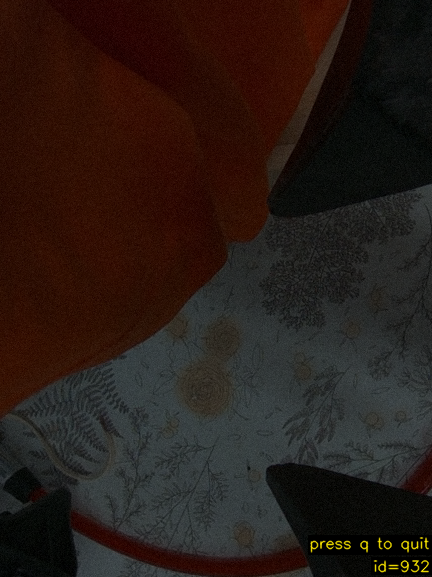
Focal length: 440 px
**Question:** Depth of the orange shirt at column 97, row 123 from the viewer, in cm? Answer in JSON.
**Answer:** {"answer_cm": 10.2}

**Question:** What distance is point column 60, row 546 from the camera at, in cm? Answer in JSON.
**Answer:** {"answer_cm": 29.2}

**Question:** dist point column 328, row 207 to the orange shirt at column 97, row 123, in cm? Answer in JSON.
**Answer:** {"answer_cm": 7.6}

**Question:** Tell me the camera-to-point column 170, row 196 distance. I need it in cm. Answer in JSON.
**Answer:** {"answer_cm": 12.0}

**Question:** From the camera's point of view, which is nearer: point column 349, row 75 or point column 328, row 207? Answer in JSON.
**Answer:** {"answer": "point column 349, row 75"}

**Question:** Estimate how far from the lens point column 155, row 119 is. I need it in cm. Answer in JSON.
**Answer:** {"answer_cm": 11.7}

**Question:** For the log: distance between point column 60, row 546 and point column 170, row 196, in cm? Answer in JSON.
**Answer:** {"answer_cm": 28.7}

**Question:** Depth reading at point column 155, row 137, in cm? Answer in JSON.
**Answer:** {"answer_cm": 11.6}

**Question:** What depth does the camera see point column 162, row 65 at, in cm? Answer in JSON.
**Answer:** {"answer_cm": 13.1}

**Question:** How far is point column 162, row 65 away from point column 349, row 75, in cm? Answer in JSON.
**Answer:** {"answer_cm": 6.8}

